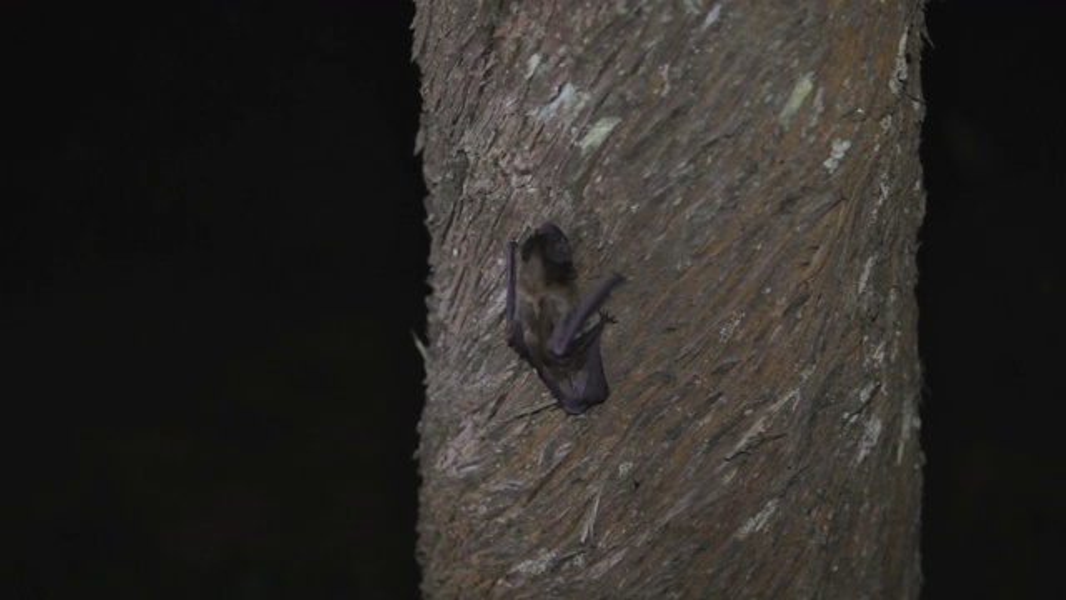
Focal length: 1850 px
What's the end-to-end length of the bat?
3.7 in
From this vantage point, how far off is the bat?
36.9 in
